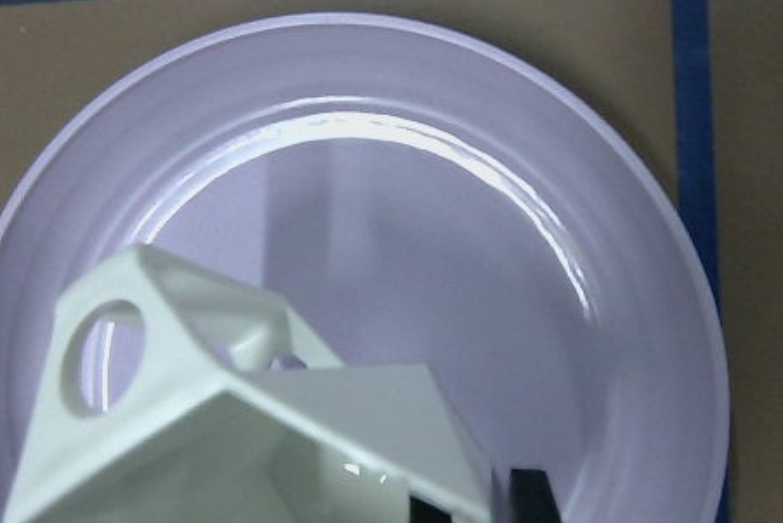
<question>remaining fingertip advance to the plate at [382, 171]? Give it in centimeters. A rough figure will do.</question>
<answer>7 centimeters from the fingertips.</answer>
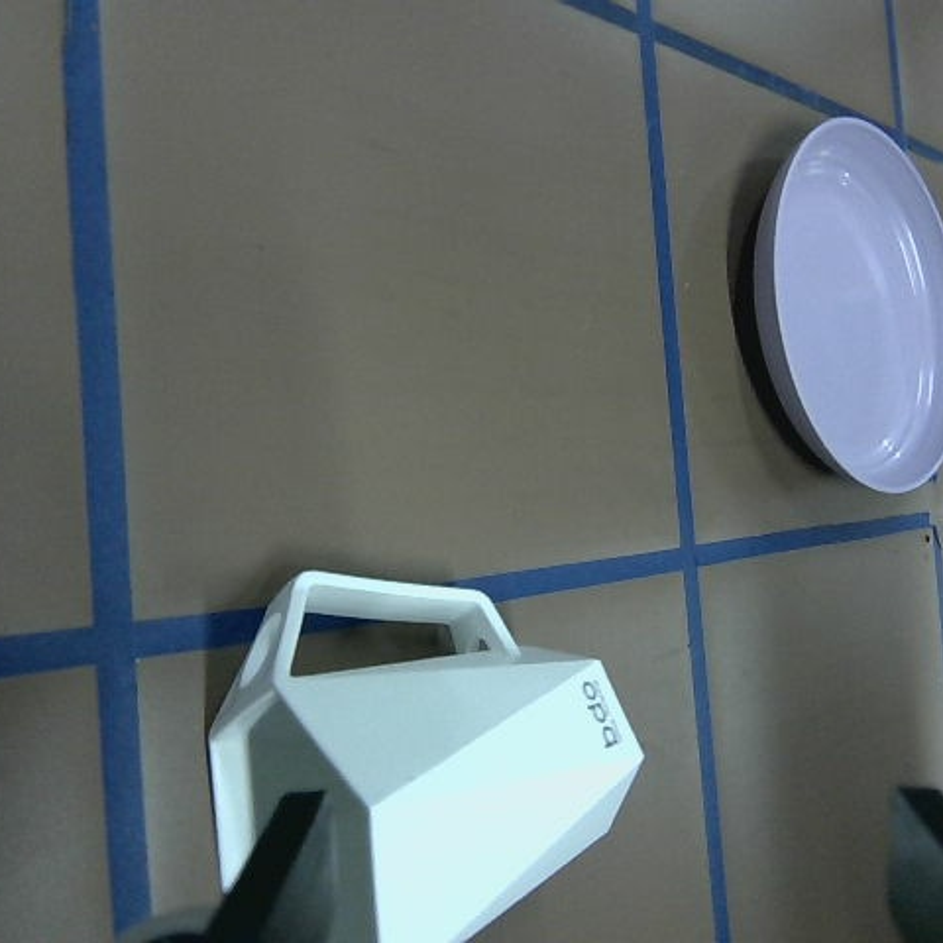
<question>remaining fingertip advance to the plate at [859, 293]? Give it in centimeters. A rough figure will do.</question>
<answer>36 centimeters from the fingertips.</answer>
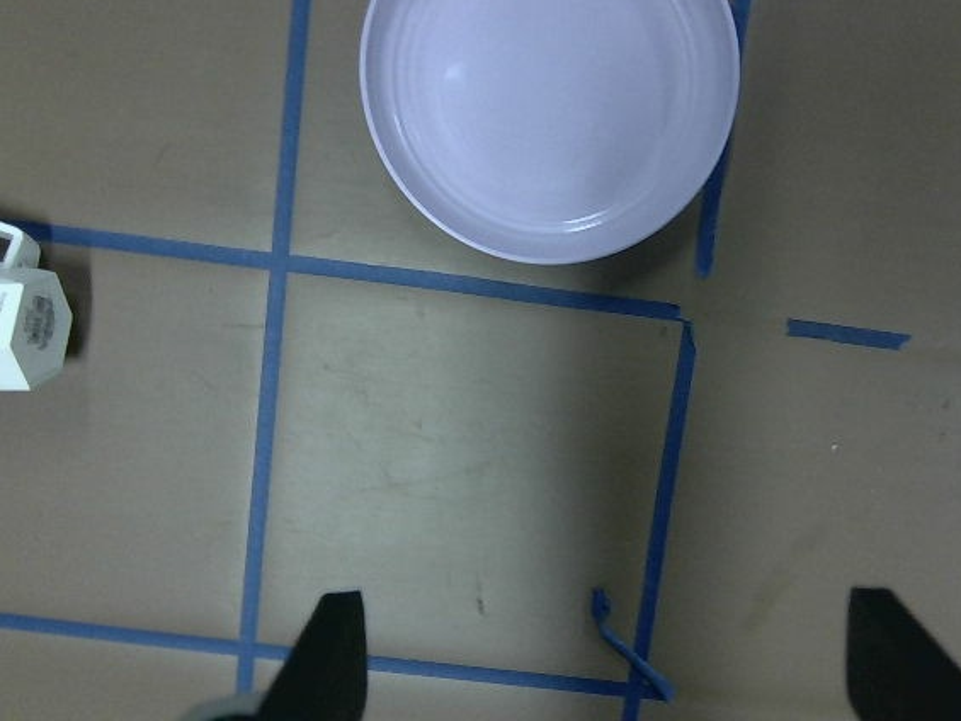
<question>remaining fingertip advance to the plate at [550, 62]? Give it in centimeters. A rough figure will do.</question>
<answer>29 centimeters from the fingertips.</answer>
